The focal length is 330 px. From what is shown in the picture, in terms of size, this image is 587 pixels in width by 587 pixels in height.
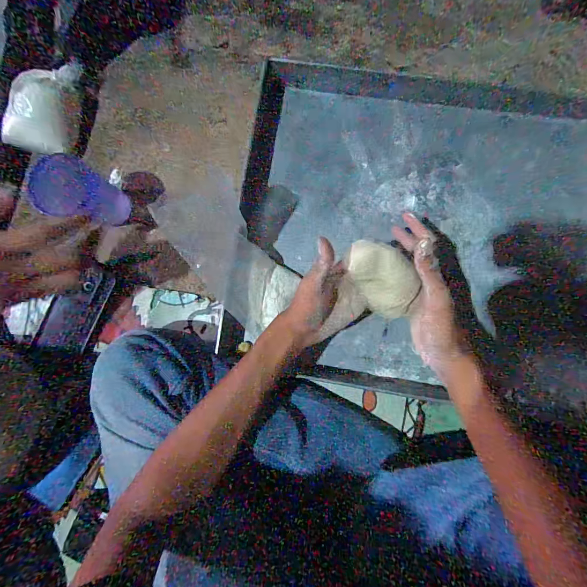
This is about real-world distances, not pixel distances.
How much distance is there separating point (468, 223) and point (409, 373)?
22.8 centimetres

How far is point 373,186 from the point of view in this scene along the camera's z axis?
47.5 cm

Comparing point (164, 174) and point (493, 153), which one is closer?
point (493, 153)

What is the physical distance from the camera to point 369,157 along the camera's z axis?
0.475 metres

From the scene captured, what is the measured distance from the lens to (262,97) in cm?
45.5

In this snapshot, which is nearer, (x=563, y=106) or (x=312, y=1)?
(x=563, y=106)

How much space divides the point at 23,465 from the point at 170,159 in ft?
1.437

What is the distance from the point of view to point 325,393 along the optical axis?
0.458m

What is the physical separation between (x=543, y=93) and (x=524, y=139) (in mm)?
53

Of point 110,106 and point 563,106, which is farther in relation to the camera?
point 110,106

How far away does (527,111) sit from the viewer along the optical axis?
0.411 metres

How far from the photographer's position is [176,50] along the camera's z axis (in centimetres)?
46.0

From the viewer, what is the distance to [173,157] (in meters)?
0.492

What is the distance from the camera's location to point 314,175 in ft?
1.572

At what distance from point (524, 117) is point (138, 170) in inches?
20.94

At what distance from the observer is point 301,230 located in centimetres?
47.4

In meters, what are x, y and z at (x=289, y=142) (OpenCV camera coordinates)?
(-0.005, -0.219, 0.470)

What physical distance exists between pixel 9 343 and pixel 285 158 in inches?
16.09

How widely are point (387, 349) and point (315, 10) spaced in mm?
488

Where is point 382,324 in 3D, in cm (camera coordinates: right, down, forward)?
(12.6, 4.4, 46.6)

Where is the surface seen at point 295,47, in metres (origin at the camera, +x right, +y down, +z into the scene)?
(0.003, -0.355, 0.462)
